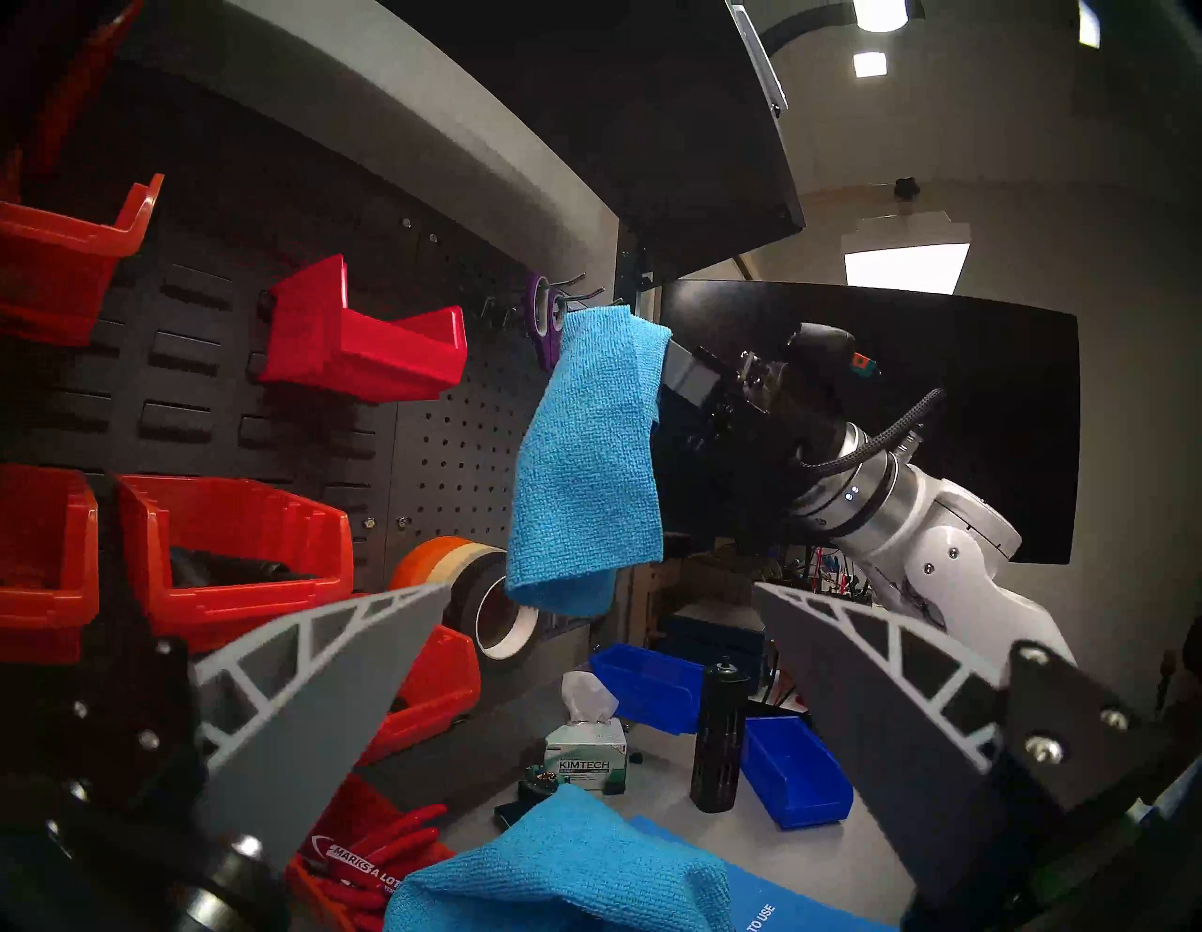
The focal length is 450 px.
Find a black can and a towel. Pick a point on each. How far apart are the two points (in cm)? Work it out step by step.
Black can: pixel (724, 684), depth ≈ 58.8 cm
Towel: pixel (586, 503), depth ≈ 21.5 cm
Gap across the image ≈ 32.2 cm
Depth gap = 58.8 - 21.5 = 37.3 cm
Distance = √(gap across the image² + depth gap²) = √(32.2² + 37.3²) = 49.3 cm
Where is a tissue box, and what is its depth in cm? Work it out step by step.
Position in the image: (586, 752)
Opposite edges: (544, 756), (626, 756)
Span in the image = 626 - 544 = 82 px
Physical span ≈ 11.7 cm
Distance = focal length · physical span / span in the image = 450 · 11.7 / 82 = 64.2 cm
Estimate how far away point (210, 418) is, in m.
0.301
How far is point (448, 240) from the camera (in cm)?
48.7
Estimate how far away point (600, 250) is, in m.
0.972
